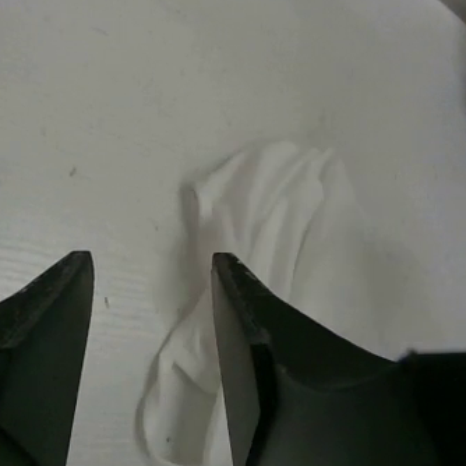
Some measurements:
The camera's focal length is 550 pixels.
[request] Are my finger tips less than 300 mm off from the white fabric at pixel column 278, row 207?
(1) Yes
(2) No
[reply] 1
